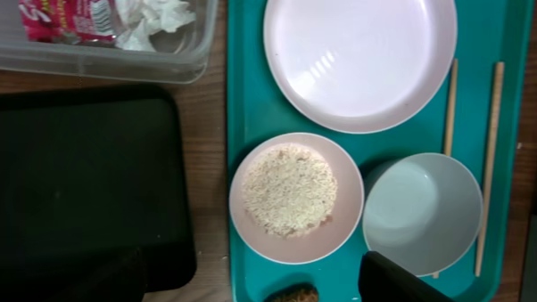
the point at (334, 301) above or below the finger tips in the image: below
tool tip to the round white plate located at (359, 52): 26.0 cm
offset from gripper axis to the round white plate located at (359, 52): 10.4 cm to the right, 4.3 cm up
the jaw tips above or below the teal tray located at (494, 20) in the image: below
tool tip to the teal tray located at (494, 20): 37.1 cm
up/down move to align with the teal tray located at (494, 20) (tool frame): 7.2 cm up
